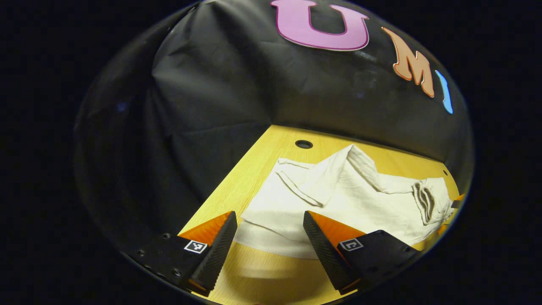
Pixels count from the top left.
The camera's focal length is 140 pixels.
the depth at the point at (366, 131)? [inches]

Maybe 16.1in.

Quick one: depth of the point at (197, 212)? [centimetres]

17.1cm or so.

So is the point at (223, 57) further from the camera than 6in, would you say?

yes

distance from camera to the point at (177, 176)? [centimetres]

45.6cm, roughly.

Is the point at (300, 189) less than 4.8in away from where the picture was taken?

no

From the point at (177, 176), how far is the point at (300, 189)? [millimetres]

Around 495mm.

